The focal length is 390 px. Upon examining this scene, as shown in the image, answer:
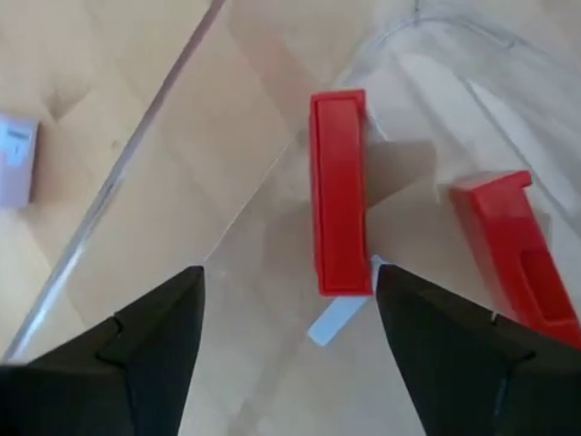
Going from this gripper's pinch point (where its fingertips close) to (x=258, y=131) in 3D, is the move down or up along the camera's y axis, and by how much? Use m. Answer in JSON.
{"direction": "up", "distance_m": 0.053}

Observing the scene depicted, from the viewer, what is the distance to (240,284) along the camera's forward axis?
0.169 metres

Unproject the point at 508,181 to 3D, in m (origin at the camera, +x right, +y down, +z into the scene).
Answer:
(0.060, -0.010, 0.113)

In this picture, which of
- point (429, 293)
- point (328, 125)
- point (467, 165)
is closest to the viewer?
point (429, 293)

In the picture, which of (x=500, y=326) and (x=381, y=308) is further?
(x=381, y=308)

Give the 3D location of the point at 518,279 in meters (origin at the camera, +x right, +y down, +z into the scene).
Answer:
(0.062, 0.017, 0.113)

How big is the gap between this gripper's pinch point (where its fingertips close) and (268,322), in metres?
0.065

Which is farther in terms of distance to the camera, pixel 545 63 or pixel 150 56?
pixel 150 56

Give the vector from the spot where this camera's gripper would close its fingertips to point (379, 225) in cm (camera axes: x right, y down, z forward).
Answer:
(3.2, -1.5, 4.4)

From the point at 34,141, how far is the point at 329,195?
0.493 ft

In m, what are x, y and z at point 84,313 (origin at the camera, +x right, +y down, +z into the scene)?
(-0.104, 0.048, 0.189)

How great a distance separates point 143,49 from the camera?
0.168 meters

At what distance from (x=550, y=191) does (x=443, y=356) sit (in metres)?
0.093

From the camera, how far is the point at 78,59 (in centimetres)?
17.6

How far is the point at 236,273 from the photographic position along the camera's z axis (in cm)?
16.9

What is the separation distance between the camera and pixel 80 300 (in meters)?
0.189

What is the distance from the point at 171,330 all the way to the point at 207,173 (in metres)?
0.101

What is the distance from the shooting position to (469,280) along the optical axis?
0.149 meters

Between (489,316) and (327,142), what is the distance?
0.069 m

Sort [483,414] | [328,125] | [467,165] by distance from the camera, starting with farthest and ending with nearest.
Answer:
[467,165] → [328,125] → [483,414]

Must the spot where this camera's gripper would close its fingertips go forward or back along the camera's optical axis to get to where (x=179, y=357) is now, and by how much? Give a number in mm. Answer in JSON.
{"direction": "back", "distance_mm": 29}

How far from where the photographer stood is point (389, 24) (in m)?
0.146

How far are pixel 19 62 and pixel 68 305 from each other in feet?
0.407

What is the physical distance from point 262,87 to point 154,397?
124 mm

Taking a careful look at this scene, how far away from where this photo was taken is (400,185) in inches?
5.93

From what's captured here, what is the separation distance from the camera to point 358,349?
0.160 metres

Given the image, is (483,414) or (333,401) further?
(333,401)
